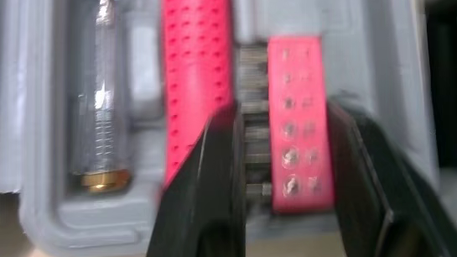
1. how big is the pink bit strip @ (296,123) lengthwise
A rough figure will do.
2 inches
